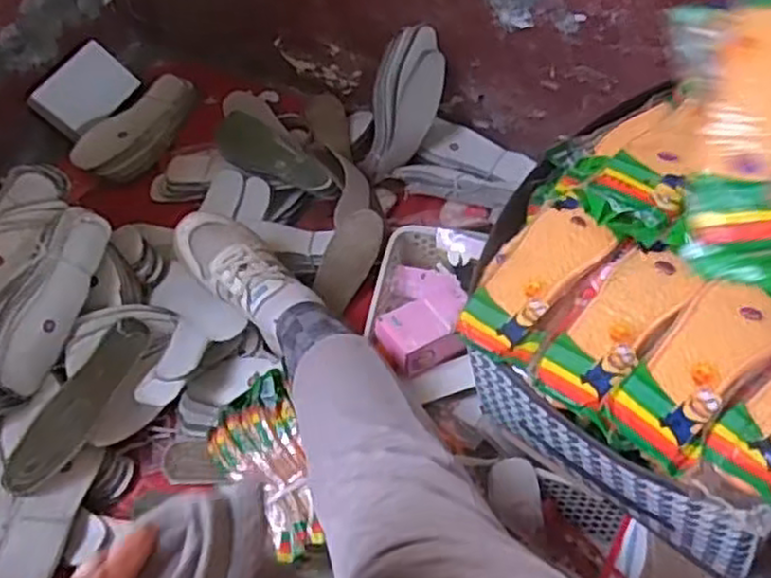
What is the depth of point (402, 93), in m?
1.037
